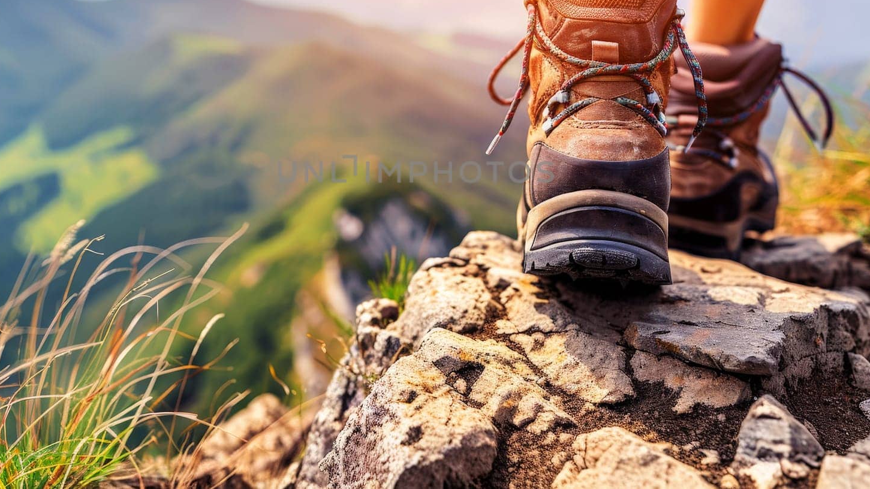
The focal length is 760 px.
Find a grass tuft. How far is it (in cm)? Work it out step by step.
Position in the image: (394, 277)
Edges: (385, 297), (403, 254)
Size in pixels = sqrt((403 - 385)^2 + (297 - 254)^2) = 47 px
True size ≈ 4.0 cm
Distance from the camera = focal length * true size / size in pixels = 760 * 4.0 / 47 = 64.7 cm
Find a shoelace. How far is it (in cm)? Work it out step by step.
Position in the image: (594, 71)
Edges: (488, 79), (701, 81)
Size in pixels = sqrt((701 - 488)^2 + (81 - 79)^2) = 213 px
True size ≈ 14.8 cm
Distance from the camera = focal length * true size / size in pixels = 760 * 14.8 / 213 = 52.8 cm
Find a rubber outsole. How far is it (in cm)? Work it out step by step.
Position in the image: (598, 238)
Edges: (525, 232), (665, 244)
Size in pixels = sqrt((665 - 525)^2 + (244 - 232)^2) = 141 px
True size ≈ 9.0 cm
Distance from the camera = focal length * true size / size in pixels = 760 * 9.0 / 141 = 48.5 cm
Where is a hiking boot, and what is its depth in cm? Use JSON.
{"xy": [597, 124], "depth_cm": 51.8}
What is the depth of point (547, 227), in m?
0.51
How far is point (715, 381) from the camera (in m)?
0.45
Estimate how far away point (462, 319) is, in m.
0.51
